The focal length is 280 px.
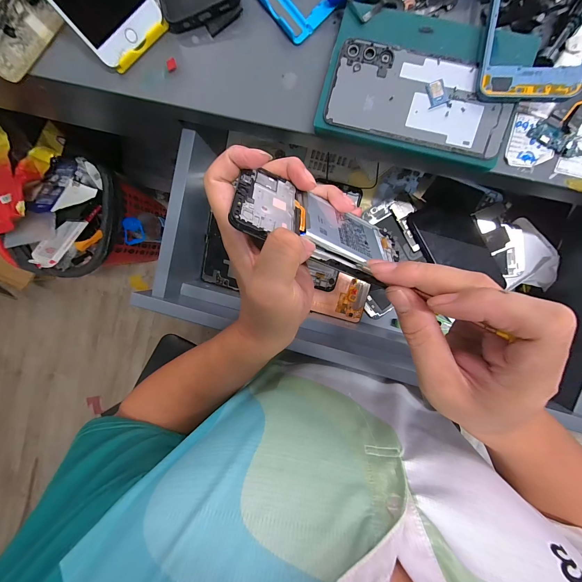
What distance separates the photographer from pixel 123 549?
15.0 centimetres

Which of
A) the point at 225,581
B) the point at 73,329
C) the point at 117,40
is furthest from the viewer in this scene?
the point at 73,329

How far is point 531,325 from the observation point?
0.405 feet

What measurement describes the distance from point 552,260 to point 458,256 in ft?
0.41

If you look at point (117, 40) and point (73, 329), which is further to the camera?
point (73, 329)

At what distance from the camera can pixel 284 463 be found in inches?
7.64

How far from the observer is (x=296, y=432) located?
22.1cm

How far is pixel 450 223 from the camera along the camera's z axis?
388 mm

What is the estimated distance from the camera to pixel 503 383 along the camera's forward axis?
0.15m

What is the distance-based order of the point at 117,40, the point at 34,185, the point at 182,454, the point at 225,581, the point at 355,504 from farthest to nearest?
1. the point at 34,185
2. the point at 117,40
3. the point at 182,454
4. the point at 355,504
5. the point at 225,581

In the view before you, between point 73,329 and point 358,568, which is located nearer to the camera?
point 358,568

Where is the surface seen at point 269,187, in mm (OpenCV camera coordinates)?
(-17, -81, 217)

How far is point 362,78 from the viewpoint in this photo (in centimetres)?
24.5

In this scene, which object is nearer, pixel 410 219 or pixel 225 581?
pixel 225 581

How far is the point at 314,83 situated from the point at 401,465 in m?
0.34

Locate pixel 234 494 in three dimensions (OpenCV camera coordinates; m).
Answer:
(-0.035, 0.127, 0.171)

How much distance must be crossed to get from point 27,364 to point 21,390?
4.88 inches

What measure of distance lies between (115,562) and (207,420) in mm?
108

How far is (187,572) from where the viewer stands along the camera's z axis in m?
0.14

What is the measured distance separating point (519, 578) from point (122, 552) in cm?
22.7

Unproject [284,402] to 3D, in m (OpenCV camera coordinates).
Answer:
(-0.006, 0.103, 0.256)

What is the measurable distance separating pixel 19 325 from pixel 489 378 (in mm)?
1582

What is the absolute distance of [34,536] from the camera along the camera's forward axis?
0.18 m
